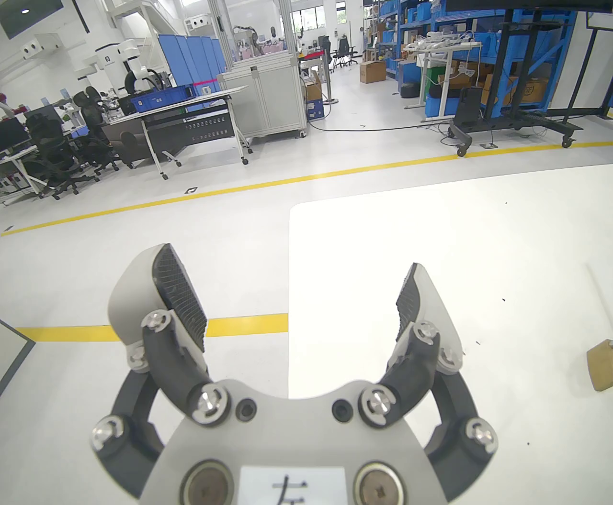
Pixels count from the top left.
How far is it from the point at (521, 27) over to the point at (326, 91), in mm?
3200 millimetres.
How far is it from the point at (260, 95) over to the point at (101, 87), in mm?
2232 millimetres.
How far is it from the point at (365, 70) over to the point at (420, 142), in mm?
3617 millimetres.
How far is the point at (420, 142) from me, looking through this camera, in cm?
218.6 centimetres.
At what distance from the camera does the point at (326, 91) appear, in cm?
419.1 centimetres.
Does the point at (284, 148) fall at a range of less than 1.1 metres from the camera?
No.
